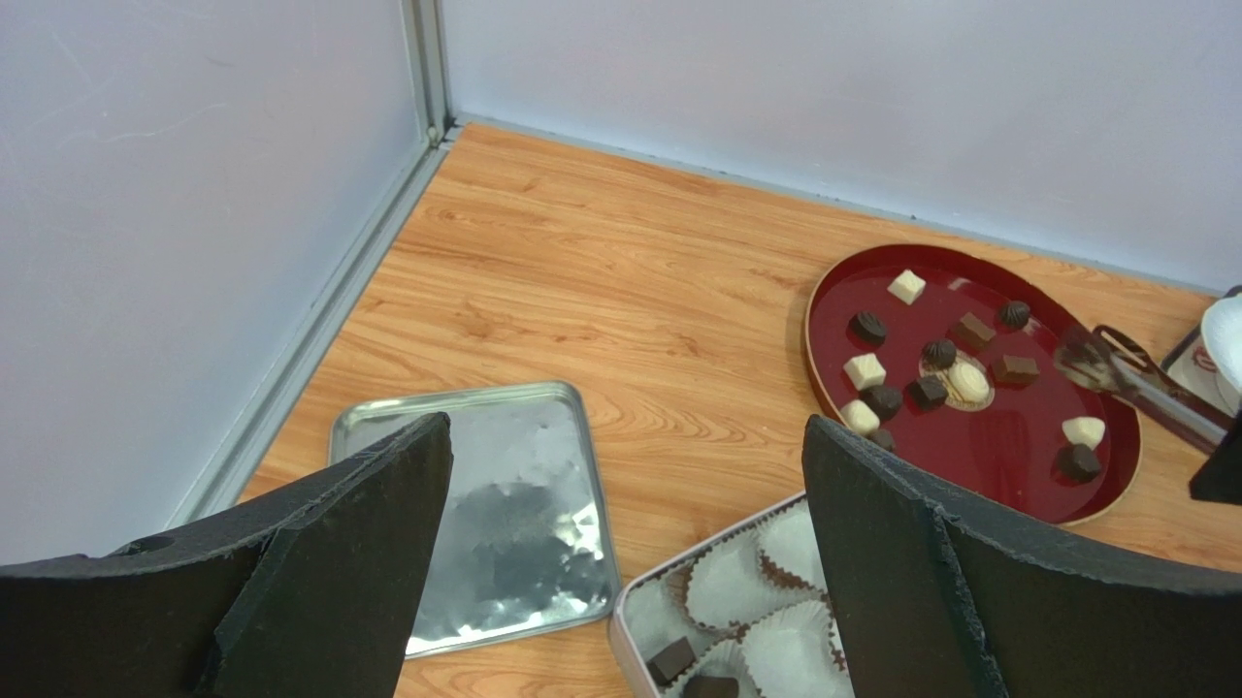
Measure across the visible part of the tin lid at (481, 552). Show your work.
Real size ≈ 18.8 cm
Edges: (449, 392), (499, 640)
Apparent size = √((499 − 449)² + (640 − 392)²) = 253 px
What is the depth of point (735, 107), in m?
0.667
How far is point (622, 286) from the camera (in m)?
0.592
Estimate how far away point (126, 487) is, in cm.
40.6
